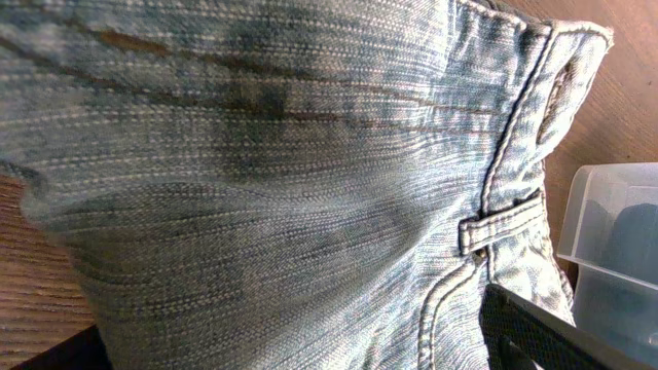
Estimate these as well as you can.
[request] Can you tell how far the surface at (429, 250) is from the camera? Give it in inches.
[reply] about 5.5 inches
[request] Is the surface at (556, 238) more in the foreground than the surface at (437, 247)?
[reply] no
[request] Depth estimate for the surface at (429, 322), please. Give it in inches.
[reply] about 5.4 inches
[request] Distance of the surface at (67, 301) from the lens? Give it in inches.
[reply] about 3.3 inches
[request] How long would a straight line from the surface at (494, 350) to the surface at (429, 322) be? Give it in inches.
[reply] about 2.1 inches
